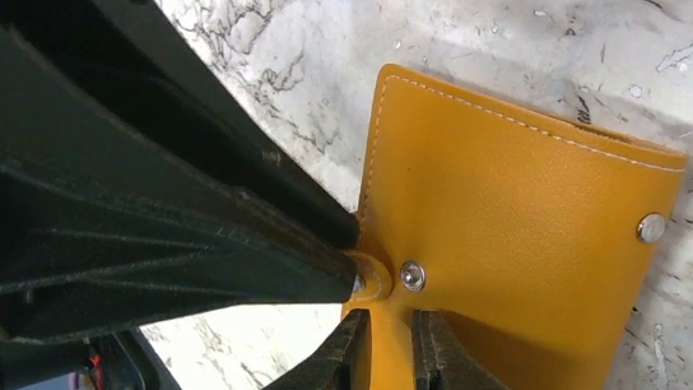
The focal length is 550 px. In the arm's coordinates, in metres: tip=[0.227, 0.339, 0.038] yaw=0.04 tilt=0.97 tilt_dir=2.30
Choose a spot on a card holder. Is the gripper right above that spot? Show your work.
Card holder: pixel (514, 235)
Going straight down, the gripper lands at: (454, 300)
Offset right in the picture ≈ 0.032 m
Offset up in the picture ≈ 0.026 m
Picture right, in the arm's axes = (cos(yaw), sin(yaw)) = (cos(0.04), sin(0.04)) = (0.999, 0.040)
Picture up, in the arm's axes = (-sin(yaw), cos(yaw)) = (-0.040, 0.999)
Move = offset right × picture right + offset up × picture up = 0.032 × (0.999, 0.040) + 0.026 × (-0.040, 0.999) = (0.031, 0.027) m
New position = tip + move = (0.227, 0.339) + (0.031, 0.027) = (0.258, 0.366) m
Distance to move = √(0.031² + 0.027²) = 0.041 m
Lined up (within 0.02 m)? 0.041 ≥ 0.02, so no
